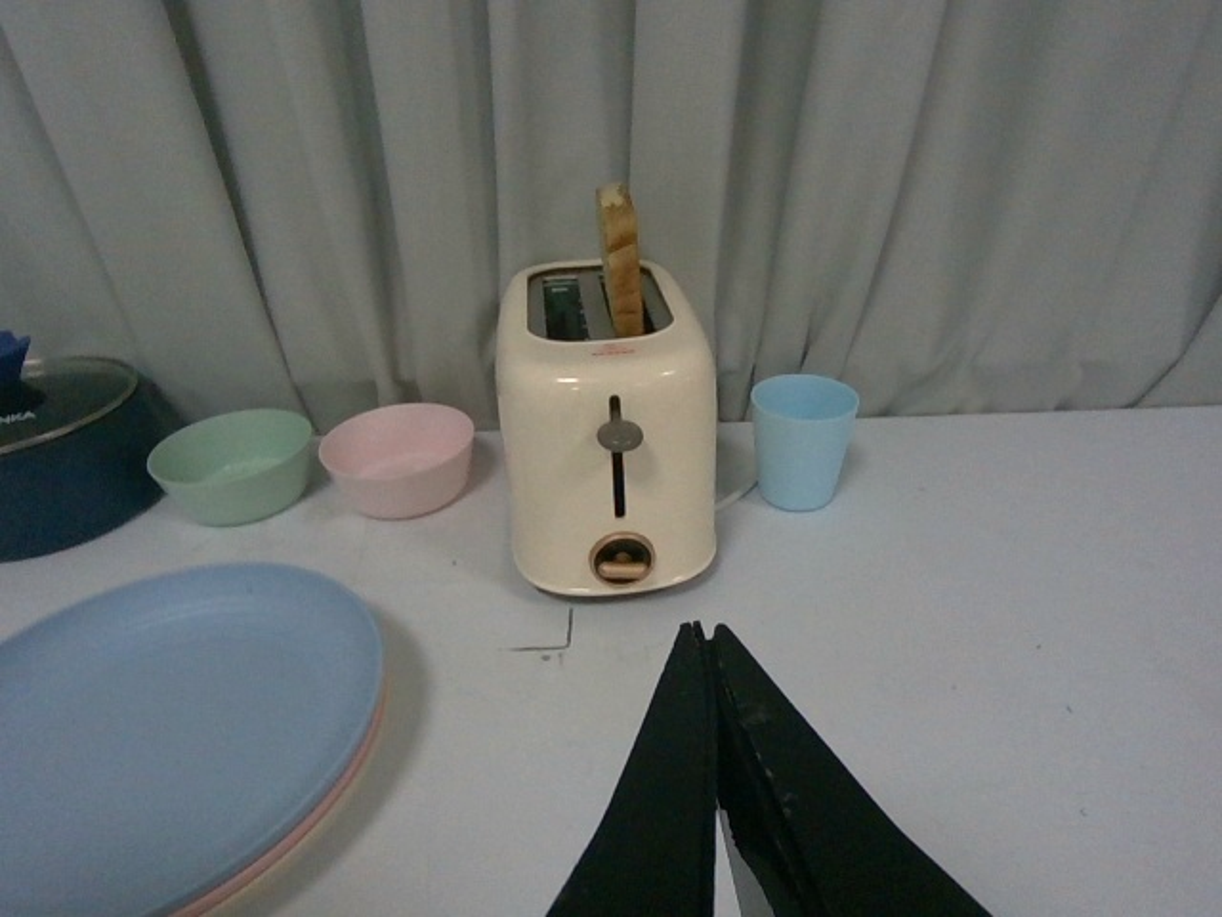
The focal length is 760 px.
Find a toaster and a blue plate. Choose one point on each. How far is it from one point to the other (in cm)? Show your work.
Toaster: at (608, 419), depth ≈ 41.1 cm
Blue plate: at (184, 711), depth ≈ 41.1 cm
Gap across the image ≈ 28.0 cm
Depth gap = 41.1 − 41.1 = 0.0 cm
Distance = √(gap across the image² + depth gap²) = √(28.0² + 0.0²) = 28.0 cm
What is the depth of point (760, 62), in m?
0.524
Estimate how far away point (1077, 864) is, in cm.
33.4
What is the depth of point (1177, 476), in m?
0.594
